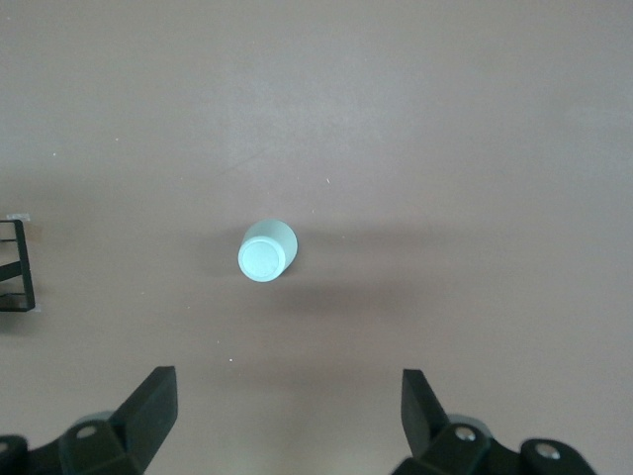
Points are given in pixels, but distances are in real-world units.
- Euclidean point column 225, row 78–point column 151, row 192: 180 millimeters
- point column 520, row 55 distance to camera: 483 millimeters
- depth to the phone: no phone in view
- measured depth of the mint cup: 445 millimeters
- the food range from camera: not in frame
